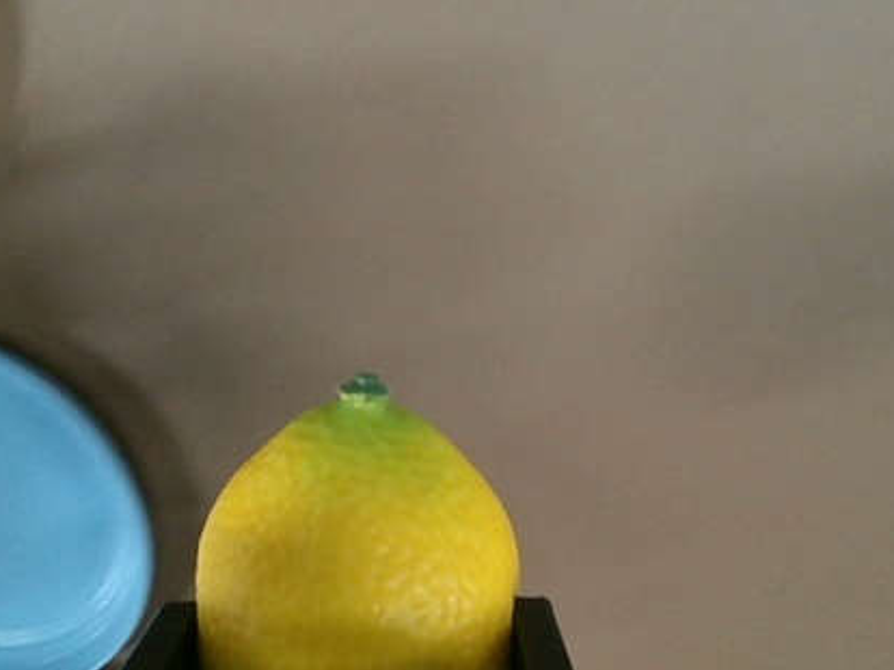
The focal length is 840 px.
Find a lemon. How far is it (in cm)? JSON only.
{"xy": [355, 571], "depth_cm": 13.3}
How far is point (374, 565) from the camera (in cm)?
13.4
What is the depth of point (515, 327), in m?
0.336
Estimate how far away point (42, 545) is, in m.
0.384
